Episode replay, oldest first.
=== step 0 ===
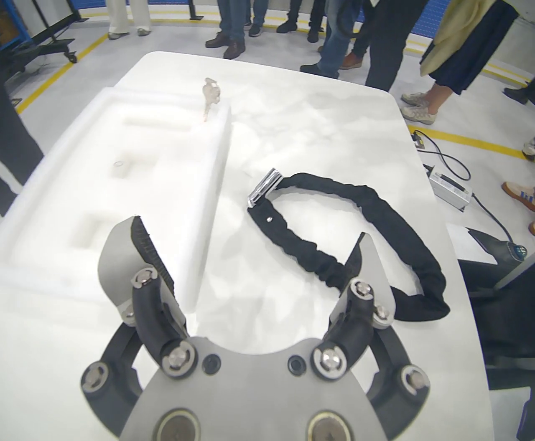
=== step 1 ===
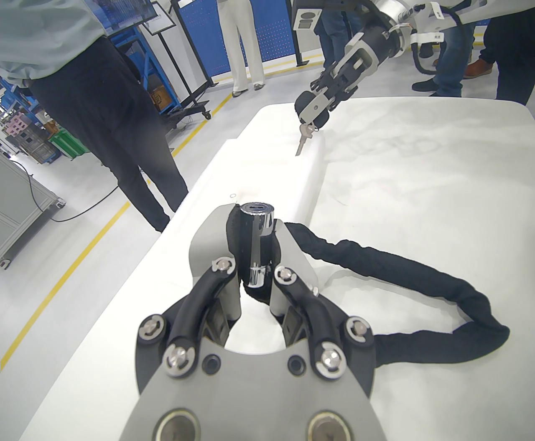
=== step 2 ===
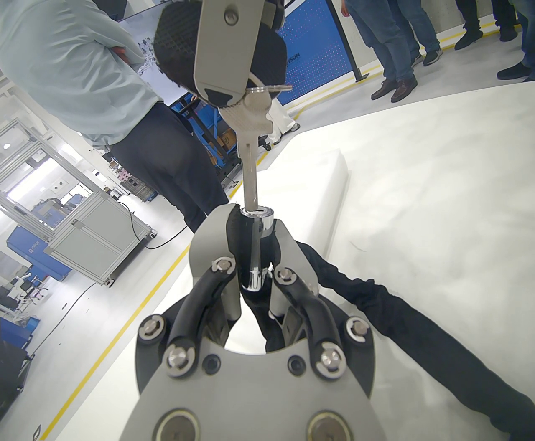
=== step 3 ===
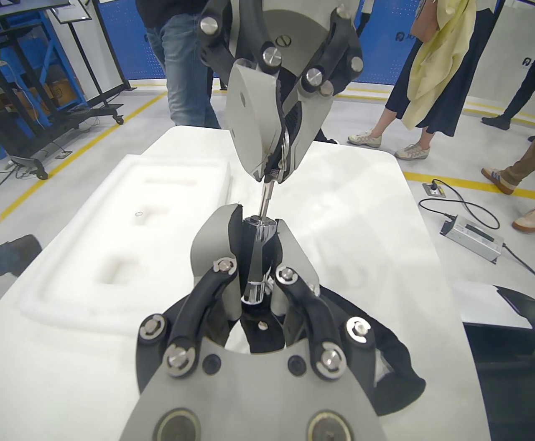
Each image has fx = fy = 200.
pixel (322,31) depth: 9cm.
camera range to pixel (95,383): 19cm.
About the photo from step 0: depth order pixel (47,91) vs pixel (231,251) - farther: Pixel (47,91).
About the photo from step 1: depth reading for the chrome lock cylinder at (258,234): 11cm.
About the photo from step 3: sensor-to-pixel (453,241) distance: 99cm.
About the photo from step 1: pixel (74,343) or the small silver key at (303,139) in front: The small silver key at (303,139).
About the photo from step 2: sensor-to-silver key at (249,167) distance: 11cm.
